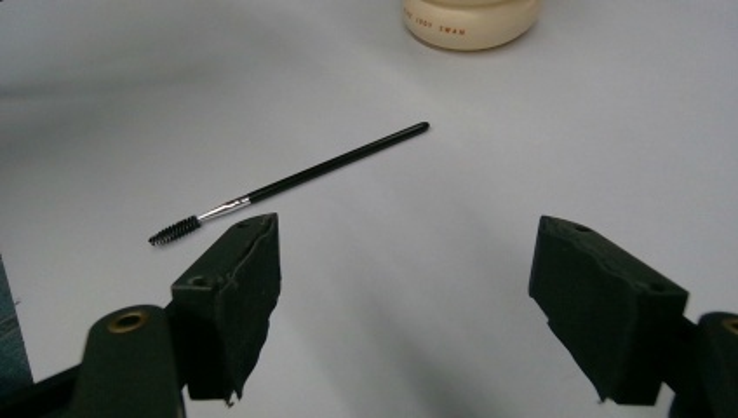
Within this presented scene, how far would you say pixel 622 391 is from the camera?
0.069 metres

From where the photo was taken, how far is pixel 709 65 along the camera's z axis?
23.5cm

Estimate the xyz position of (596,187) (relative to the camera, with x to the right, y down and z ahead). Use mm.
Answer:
(117, -11, 193)

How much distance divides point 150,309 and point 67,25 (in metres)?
0.452

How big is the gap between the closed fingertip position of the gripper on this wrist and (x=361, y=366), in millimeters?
75

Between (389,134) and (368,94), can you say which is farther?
(368,94)

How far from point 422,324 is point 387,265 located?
0.108ft

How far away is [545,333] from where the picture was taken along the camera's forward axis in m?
0.156

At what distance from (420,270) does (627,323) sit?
11.6 centimetres

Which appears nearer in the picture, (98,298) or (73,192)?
(98,298)

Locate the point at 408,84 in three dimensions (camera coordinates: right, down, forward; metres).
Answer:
(0.027, -0.085, 0.259)

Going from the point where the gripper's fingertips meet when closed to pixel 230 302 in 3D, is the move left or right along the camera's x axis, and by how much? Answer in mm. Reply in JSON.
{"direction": "left", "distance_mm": 35}

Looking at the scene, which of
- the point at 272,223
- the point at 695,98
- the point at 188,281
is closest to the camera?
the point at 188,281

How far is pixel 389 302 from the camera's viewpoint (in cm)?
17.2

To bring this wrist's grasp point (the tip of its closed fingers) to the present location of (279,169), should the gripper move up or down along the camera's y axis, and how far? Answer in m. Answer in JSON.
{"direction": "up", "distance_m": 0.030}

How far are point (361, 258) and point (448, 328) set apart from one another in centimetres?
5.2

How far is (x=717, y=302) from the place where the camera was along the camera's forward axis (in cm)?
15.4

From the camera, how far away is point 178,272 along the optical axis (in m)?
0.195

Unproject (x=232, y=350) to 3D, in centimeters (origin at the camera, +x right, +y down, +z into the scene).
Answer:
(-2.6, 2.7, 7.1)

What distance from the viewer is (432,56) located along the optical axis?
0.898 ft

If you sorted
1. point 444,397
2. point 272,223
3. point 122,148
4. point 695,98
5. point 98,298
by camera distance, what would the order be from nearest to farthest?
point 272,223
point 444,397
point 98,298
point 695,98
point 122,148

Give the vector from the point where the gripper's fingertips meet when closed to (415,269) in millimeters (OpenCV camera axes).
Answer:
(13, 22, 67)

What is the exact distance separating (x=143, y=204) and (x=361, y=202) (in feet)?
0.436

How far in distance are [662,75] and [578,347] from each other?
0.237 metres

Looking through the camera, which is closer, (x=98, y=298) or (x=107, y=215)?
(x=98, y=298)

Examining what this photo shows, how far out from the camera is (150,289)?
7.54 inches

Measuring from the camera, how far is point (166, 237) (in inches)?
8.08
